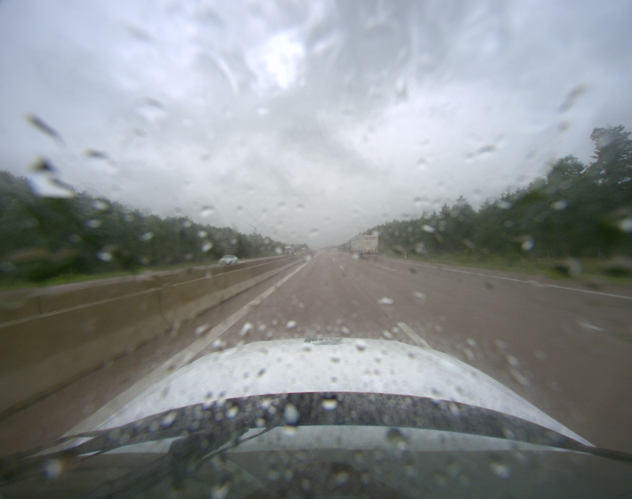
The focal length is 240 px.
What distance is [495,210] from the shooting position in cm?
4199

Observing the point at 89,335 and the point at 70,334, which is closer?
the point at 70,334

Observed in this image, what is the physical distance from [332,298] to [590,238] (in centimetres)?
2929

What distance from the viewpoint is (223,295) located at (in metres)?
7.21

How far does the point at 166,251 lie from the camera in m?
48.9

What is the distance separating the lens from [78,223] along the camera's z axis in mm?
39725

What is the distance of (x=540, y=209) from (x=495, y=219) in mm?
17826

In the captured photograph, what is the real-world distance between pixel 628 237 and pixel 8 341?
34615 millimetres

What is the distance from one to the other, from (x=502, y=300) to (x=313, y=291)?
577cm

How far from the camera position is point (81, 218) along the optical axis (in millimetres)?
40473

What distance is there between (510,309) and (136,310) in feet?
26.5

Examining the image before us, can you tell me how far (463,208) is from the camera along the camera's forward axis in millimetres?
50254

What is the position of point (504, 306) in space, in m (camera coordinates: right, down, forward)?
(4.62, 1.45, 5.92)

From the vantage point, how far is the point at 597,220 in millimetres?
22223

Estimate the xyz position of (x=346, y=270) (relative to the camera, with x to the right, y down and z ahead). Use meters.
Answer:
(1.91, 1.60, 17.17)

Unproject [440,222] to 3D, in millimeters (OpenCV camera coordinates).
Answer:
(24953, -5277, 48984)

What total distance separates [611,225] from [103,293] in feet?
119

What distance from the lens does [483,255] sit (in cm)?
2846

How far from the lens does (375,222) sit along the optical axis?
37103mm

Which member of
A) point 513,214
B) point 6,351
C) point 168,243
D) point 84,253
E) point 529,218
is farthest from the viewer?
point 168,243

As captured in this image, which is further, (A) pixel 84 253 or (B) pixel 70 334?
(A) pixel 84 253

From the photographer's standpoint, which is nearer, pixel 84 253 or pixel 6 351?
pixel 6 351

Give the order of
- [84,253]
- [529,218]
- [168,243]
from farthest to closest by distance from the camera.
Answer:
[168,243]
[84,253]
[529,218]
